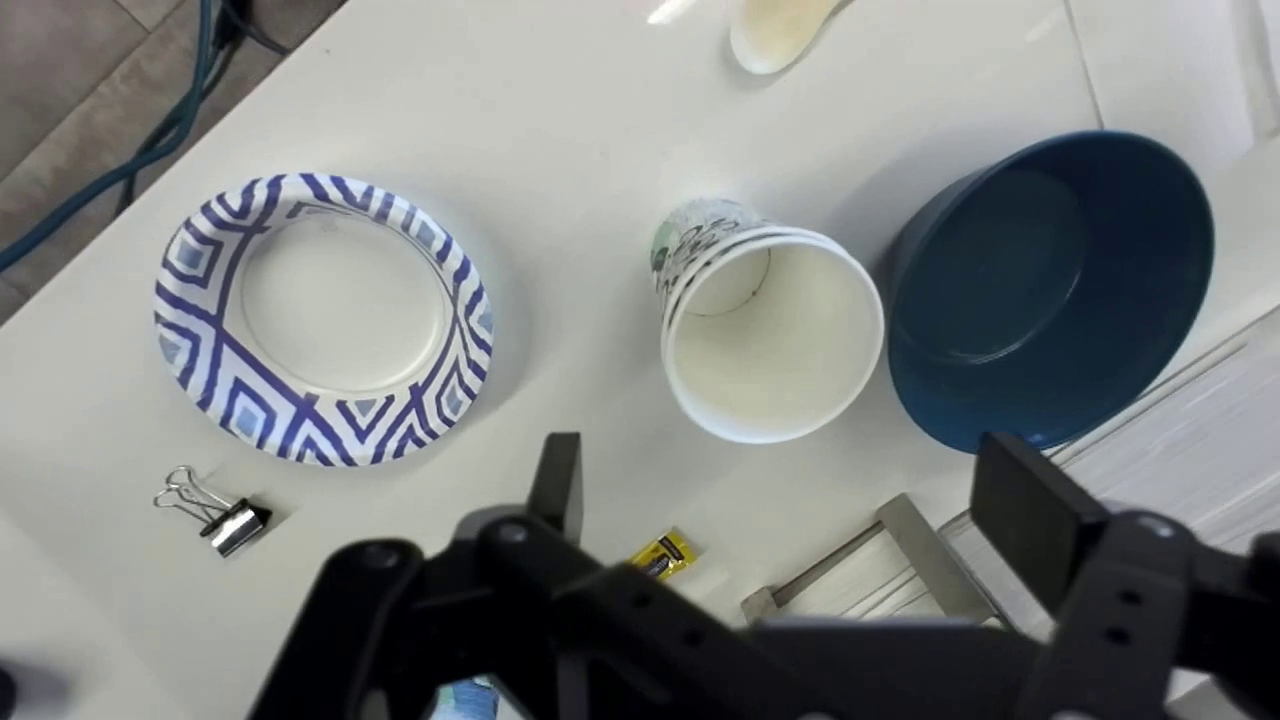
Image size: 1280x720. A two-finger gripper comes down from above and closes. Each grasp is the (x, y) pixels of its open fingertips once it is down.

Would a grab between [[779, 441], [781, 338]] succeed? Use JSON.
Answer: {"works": true}

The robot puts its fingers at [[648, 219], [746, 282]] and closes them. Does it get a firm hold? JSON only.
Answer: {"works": true}

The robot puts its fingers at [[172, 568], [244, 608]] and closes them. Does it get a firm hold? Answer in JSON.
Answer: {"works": false, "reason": "misses"}

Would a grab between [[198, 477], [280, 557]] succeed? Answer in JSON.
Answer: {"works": true}

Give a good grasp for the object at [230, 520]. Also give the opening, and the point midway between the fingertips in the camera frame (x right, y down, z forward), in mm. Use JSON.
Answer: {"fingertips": [[202, 493], [268, 539]], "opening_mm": 46, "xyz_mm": [-234, 87, 419]}

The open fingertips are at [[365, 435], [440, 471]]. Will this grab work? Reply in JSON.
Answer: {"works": false, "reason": "finger_hits_object"}

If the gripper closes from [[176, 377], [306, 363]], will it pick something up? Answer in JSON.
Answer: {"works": true}

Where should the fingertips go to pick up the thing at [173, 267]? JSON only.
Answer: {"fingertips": [[416, 344], [495, 380]]}

